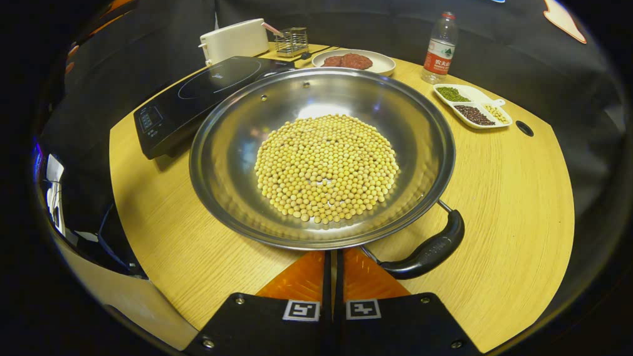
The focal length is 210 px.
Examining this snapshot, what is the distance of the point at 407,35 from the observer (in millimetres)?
400

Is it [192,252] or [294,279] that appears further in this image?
[192,252]

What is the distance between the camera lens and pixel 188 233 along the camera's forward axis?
19.5 centimetres

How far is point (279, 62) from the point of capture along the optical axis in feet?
1.17

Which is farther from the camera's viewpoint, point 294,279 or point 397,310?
point 294,279

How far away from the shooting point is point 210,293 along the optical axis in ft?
0.50

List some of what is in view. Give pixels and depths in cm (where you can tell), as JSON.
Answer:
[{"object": "induction cooktop", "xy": [196, 94], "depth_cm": 30.3}, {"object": "pot", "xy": [323, 156], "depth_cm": 22.6}, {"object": "rounded wooden tabletop", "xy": [506, 197]}, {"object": "handle", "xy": [430, 247]}]

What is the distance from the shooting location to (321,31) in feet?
1.77

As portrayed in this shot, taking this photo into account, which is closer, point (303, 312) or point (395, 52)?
point (303, 312)

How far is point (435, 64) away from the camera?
0.33 metres

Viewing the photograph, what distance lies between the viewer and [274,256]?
18.0 centimetres

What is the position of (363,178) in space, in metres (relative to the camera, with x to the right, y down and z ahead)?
(0.049, 0.001, 0.205)

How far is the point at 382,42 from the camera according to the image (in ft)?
1.53

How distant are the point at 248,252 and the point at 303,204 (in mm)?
80

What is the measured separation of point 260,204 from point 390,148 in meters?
0.16

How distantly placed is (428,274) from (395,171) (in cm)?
12.8

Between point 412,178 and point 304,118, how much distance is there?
0.544 feet

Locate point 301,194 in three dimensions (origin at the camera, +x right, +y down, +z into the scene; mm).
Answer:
(-15, 19, 203)
